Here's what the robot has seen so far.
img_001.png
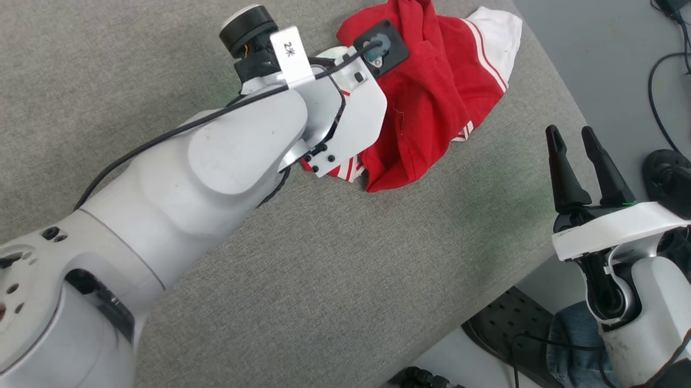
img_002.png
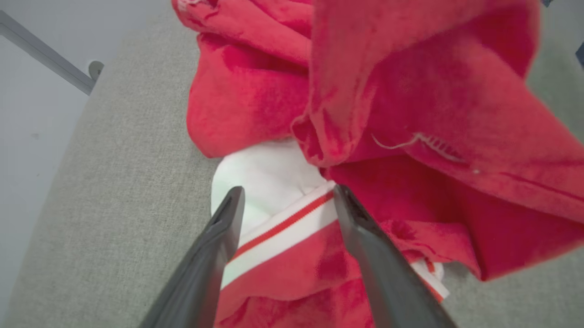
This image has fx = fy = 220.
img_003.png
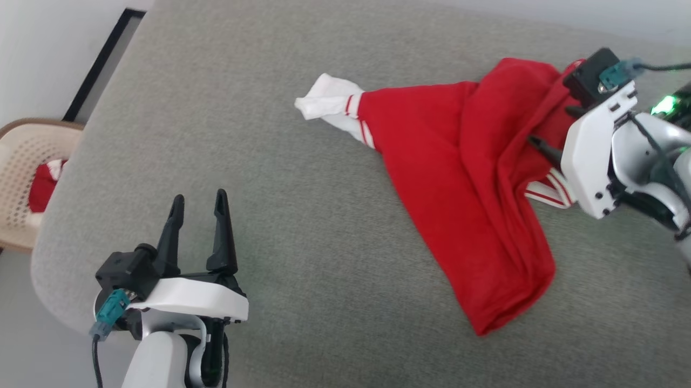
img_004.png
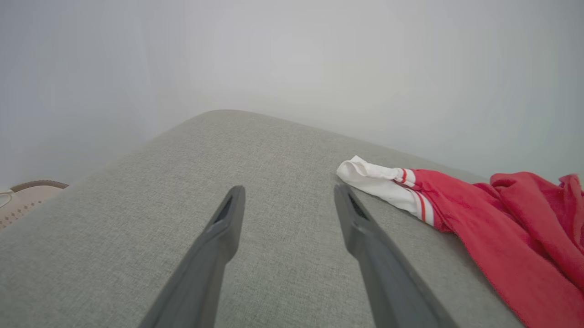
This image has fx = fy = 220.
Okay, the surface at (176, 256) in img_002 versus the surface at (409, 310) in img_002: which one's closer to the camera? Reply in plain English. The surface at (409, 310) in img_002, it seems.
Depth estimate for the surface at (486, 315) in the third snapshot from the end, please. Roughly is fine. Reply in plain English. Somewhere near 0.12 m.
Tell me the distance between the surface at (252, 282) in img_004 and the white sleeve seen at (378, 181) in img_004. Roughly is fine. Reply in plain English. Around 0.18 m, point to point.
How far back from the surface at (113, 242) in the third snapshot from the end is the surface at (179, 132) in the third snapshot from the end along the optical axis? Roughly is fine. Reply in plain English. Around 0.03 m deeper.
